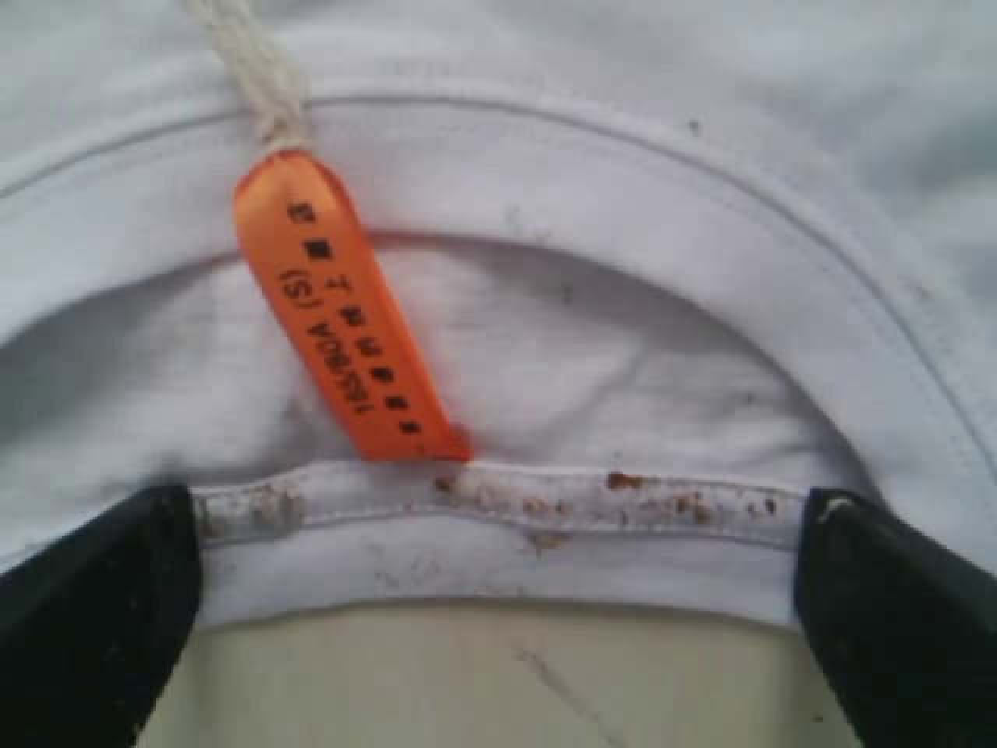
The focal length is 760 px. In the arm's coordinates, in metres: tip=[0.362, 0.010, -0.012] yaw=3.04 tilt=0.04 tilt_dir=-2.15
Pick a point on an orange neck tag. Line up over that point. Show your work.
Orange neck tag: at (341, 314)
Going straight down, the gripper lands at: (505, 543)
Offset right in the image ≈ -0.020 m
Offset up in the image ≈ 0.041 m
Image right, in the arm's axes = (cos(yaw), sin(yaw)) = (cos(3.04), sin(3.04)) = (-0.995, 0.101)
Image up, in the arm's axes = (-sin(yaw), cos(yaw)) = (-0.101, -0.995)
Move = offset right × image right + offset up × image up = -0.020 × (-0.995, 0.101) + 0.041 × (-0.101, -0.995) = (0.016, -0.043) m
Target = tip + move = (0.362, 0.010) + (0.016, -0.043) = (0.378, -0.033) m
Distance to move = √(0.016² + (-0.043)²) = 0.046 m
Lined up to begin with (within 0.02 m)? 0.046 ≥ 0.02, so no
